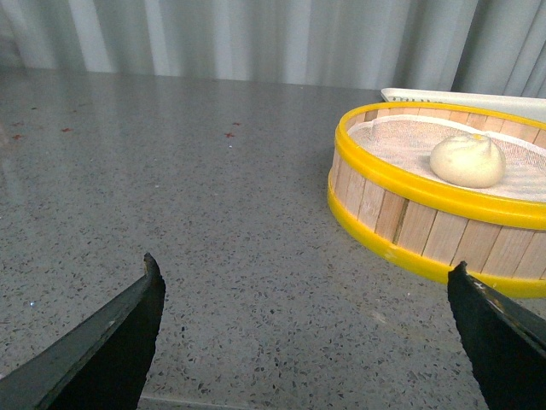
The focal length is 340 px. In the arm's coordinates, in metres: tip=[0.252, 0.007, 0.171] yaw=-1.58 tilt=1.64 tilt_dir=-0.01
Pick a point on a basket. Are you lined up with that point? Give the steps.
Basket: pixel (426, 226)
Going straight down, the gripper lands: below the picture
Error right in the picture ≈ 0.092 m
Error up in the picture ≈ 0.109 m
Picture right, in the arm's axes = (cos(yaw), sin(yaw)) = (cos(-1.58), sin(-1.58)) = (-0.009, -1.000)
Picture up, in the arm's axes = (-sin(yaw), cos(yaw)) = (1.000, -0.009)
Move = error right × picture right + error up × picture up = 0.092 × (-0.009, -1.000) + 0.109 × (1.000, -0.009) = (0.108, -0.093) m
New position = tip + move = (0.252, 0.007) + (0.108, -0.093) = (0.360, -0.086) m
Distance to move = √(0.108² + (-0.093)²) = 0.143 m
Lined up (within 0.02 m)? 0.143 ≥ 0.02, so no
